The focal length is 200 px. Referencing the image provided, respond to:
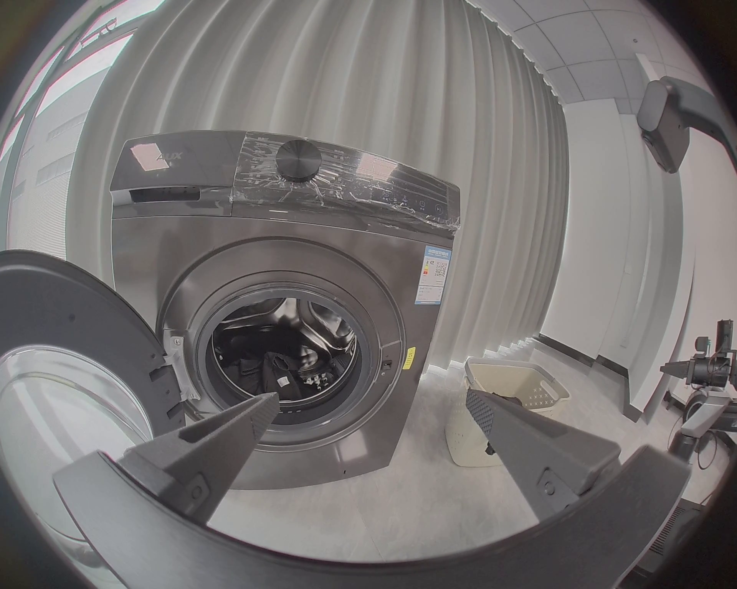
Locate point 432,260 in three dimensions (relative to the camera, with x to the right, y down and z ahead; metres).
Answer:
(0.116, -0.060, 0.350)

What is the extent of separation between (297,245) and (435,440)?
858 millimetres

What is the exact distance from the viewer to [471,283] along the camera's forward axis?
3.344ft

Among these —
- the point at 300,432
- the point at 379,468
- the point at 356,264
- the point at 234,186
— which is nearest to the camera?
the point at 234,186

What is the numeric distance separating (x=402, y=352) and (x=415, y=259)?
0.616 feet

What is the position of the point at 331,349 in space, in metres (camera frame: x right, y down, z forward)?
(-0.128, 0.193, 0.675)

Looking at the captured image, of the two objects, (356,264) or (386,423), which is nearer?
(356,264)

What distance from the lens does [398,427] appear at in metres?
0.470

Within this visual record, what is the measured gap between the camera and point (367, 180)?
26.6 centimetres

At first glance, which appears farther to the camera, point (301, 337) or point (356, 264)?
point (301, 337)

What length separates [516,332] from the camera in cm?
152.5

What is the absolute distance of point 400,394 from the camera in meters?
0.427

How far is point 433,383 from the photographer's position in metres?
1.040

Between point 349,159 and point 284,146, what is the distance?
0.302 feet

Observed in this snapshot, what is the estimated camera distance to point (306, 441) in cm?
38.4

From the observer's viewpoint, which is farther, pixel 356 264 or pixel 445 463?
pixel 445 463

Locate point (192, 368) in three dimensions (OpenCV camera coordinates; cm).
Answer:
(-29.3, 12.4, 25.2)

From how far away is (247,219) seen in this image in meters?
0.227

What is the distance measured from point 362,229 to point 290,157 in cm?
14.1

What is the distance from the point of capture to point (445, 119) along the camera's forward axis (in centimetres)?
70.8

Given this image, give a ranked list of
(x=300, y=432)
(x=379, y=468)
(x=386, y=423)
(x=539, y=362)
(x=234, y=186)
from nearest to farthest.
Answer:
(x=234, y=186) → (x=300, y=432) → (x=386, y=423) → (x=379, y=468) → (x=539, y=362)

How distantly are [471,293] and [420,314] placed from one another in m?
0.918
